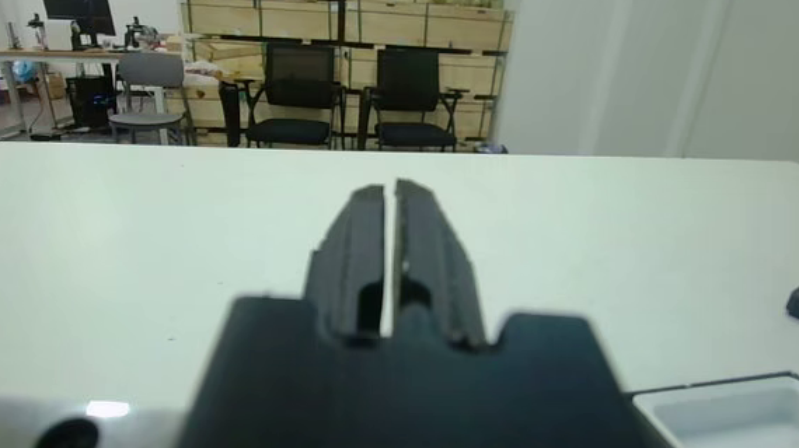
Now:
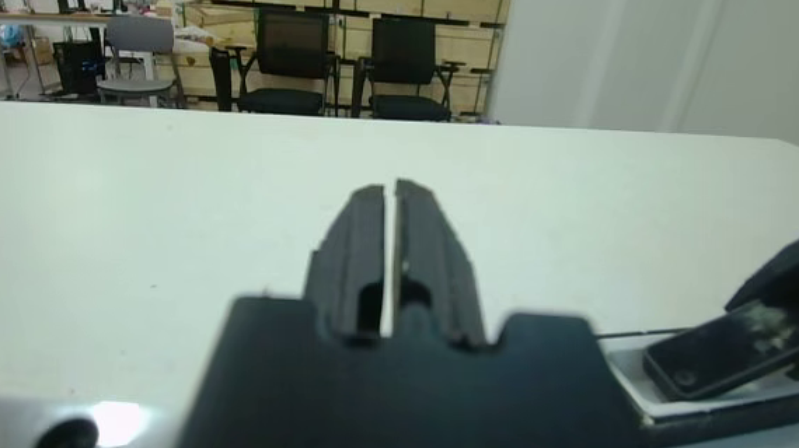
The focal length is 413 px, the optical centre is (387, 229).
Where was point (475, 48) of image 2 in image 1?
[478, 75]
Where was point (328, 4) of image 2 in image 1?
[334, 37]
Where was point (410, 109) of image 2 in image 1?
[415, 136]
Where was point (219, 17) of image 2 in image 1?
[228, 51]
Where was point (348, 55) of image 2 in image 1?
[353, 85]
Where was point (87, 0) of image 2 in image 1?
[100, 37]
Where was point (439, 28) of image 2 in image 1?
[442, 57]
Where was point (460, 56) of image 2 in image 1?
[463, 83]
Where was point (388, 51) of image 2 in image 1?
[393, 80]
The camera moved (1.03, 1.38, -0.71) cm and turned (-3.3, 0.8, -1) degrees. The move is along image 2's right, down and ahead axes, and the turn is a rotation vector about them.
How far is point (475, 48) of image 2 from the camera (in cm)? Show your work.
In image 1: (478, 75)
Lens distortion: small
With the camera's turn undone = (478, 75) rotated by (3.3, -0.8, 1) degrees = (477, 49)
Disparity in x = 477 − 475 = 2 px, too small to triangulate
Estimated depth ≈ 271.6 cm
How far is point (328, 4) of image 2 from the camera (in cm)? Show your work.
In image 1: (334, 37)
Lens distortion: small
With the camera's turn undone = (334, 37) rotated by (3.3, -0.8, 1) degrees = (330, 6)
Disparity in x = 330 − 328 = 2 px, too small to triangulate
Estimated depth ≈ 262.1 cm
